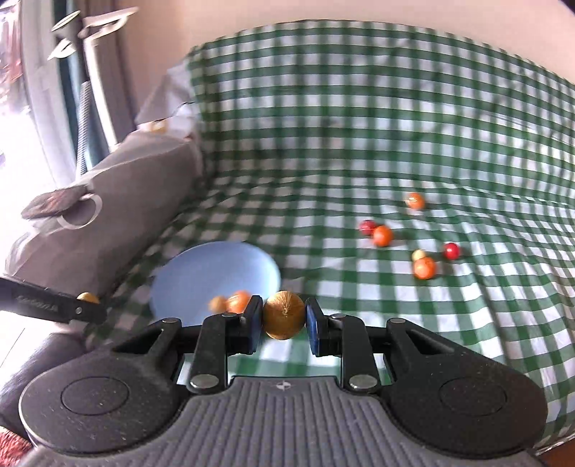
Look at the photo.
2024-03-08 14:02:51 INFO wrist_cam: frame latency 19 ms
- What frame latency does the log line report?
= 19 ms
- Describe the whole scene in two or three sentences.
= A black two-fingered gripper holds a small round orange item above a surface covered in checked green and white cloth. A pale plate with a few small round items sits on the cloth, and more red, orange and yellow ones are scattered farther back. Grey material and part of some black equipment are visible on the left.
- Along the viewing direction, how far away is the blue plate at (215, 269), in cm? Just the number.
= 43.1
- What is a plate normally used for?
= It is normally used for holding or serving food.
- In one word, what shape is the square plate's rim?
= Round
